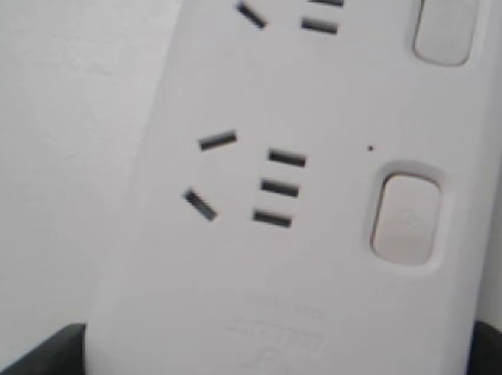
need width of the switch located at (x=407, y=218)
Use a full sentence.
Width-wise, the switch located at (x=407, y=218) comes in at 1.2 cm.
Give me a length estimate for the switch located at (x=407, y=218). Use a full sentence.
The object referred to as the switch located at (x=407, y=218) is roughly 1.8 cm long.
Find the distance between the switch located at (x=407, y=218) and the power strip located at (x=285, y=272). Use a full sentence.
The switch located at (x=407, y=218) and the power strip located at (x=285, y=272) are 2.6 cm apart.
